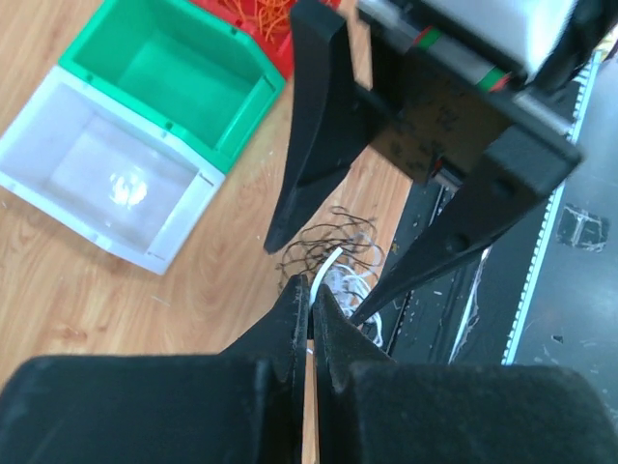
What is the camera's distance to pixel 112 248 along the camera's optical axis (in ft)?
1.227

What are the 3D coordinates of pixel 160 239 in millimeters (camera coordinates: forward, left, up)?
(407, 144, -7)

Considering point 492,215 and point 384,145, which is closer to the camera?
point 492,215

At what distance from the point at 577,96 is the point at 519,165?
48.4 centimetres

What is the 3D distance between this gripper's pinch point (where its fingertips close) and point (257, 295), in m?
0.307

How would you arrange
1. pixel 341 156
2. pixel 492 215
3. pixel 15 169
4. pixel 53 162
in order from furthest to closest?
pixel 53 162 > pixel 15 169 > pixel 341 156 > pixel 492 215

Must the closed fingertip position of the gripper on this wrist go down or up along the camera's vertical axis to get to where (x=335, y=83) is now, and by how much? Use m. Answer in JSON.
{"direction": "up", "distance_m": 0.074}

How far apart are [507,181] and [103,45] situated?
43.4 cm

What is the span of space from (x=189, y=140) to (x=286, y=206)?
0.234 meters

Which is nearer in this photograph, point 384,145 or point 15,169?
point 384,145

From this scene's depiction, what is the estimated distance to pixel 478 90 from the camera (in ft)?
0.390

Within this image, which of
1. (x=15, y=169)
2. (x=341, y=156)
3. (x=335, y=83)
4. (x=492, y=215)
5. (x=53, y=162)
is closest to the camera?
(x=492, y=215)

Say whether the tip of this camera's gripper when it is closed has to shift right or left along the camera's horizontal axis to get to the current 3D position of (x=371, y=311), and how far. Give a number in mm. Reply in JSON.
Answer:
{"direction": "right", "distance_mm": 27}

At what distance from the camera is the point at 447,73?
12.3 centimetres

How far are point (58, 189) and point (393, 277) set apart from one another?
1.370 ft

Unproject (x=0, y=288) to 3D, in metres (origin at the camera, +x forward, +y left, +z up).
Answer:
(0.436, 0.324, -0.059)

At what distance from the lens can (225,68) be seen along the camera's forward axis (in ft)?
1.548

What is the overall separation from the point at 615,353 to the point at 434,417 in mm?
547

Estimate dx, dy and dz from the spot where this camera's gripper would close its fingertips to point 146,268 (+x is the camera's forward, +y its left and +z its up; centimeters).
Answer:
(25.3, 15.7, -1.5)

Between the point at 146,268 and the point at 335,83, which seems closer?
the point at 335,83

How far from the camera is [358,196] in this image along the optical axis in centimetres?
46.7

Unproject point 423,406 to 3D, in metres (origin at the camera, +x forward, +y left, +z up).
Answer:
(0.032, -0.009, -0.014)

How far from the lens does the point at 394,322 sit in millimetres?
462

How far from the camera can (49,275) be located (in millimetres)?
440

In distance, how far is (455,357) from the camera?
44.3 centimetres

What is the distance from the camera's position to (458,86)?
0.123 metres

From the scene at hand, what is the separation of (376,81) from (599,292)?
43.6 centimetres
